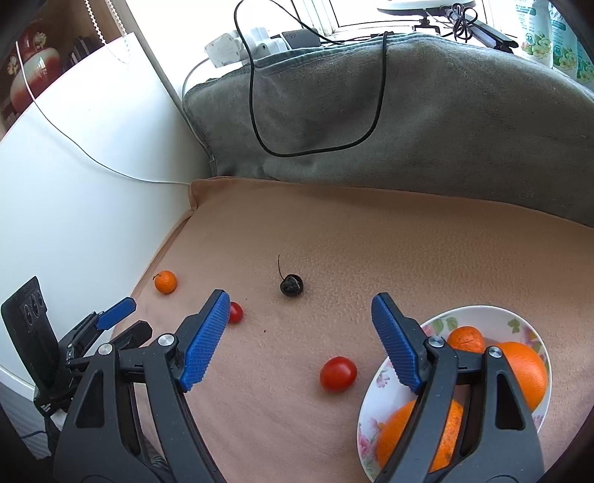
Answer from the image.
Query: is the surface at (x=407, y=79) nearer to camera compared to the surface at (x=307, y=321)
A: No
B: Yes
Result: B: Yes
Query: Which sits closer to the camera, the surface at (x=333, y=112) or the surface at (x=127, y=262), in this frame?
A: the surface at (x=333, y=112)
B: the surface at (x=127, y=262)
Result: A: the surface at (x=333, y=112)
Query: Which is the more faraway one, the surface at (x=466, y=237) or the surface at (x=343, y=212)?
A: the surface at (x=466, y=237)
B: the surface at (x=343, y=212)
Result: B: the surface at (x=343, y=212)
Query: Is the gap between the camera and the surface at (x=226, y=396) smaller than 30 centimeters?
A: No
B: Yes
Result: B: Yes
